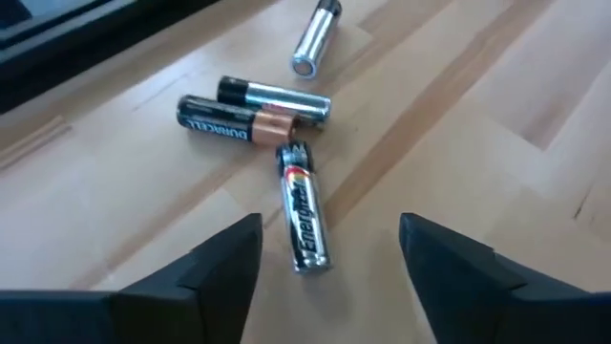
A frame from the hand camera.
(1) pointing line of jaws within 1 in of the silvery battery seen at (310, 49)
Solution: Nope.
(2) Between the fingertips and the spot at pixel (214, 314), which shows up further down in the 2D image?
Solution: The spot at pixel (214, 314).
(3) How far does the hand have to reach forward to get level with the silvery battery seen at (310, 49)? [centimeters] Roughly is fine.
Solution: 6 cm.
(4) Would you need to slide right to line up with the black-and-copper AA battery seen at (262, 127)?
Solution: Nope.
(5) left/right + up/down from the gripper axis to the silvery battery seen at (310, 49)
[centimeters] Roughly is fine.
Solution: Left by 1 cm, then up by 6 cm.
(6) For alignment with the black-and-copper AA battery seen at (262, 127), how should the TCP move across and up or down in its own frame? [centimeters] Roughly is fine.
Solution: Left by 3 cm, then up by 3 cm.
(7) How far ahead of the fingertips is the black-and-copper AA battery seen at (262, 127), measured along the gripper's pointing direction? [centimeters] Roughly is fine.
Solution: 2 cm.
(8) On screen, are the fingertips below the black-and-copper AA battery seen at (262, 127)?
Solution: Yep.
